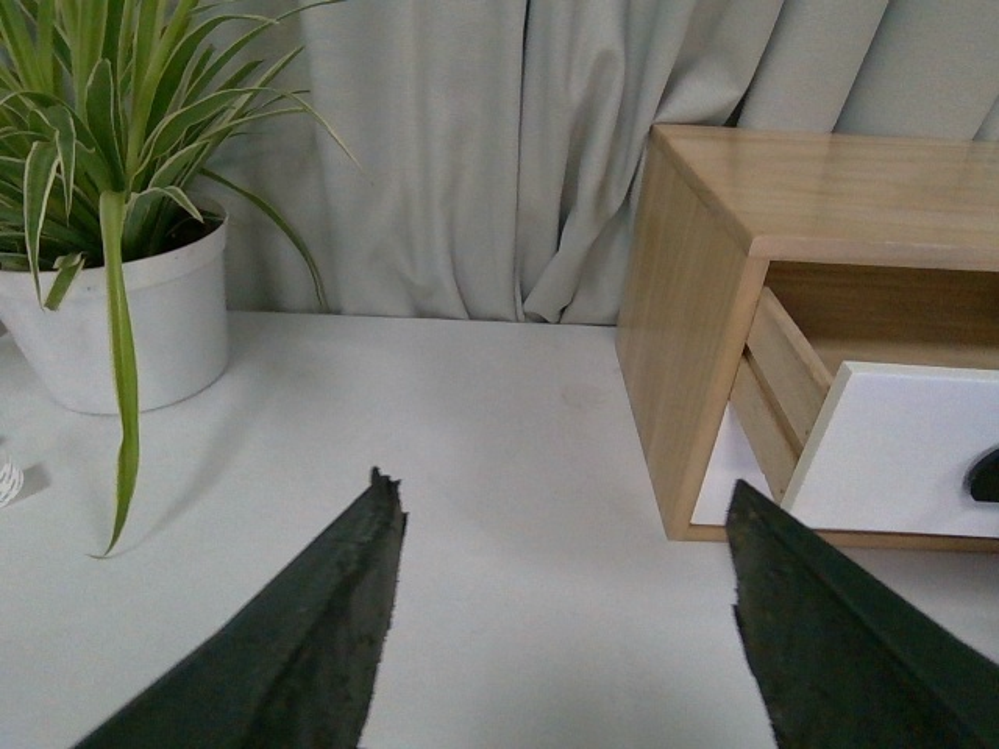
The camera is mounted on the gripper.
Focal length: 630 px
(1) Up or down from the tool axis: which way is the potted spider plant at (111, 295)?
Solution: Down
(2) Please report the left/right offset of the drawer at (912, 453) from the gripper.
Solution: Right 5.9 inches
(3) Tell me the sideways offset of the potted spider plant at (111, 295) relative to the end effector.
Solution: Left 9.0 inches
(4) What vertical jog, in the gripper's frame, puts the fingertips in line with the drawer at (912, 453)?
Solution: Down 3.0 inches
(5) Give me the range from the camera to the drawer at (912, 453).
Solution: 9.4 inches
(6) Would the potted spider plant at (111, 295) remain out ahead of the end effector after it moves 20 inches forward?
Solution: No
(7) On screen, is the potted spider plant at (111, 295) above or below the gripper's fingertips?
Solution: Above
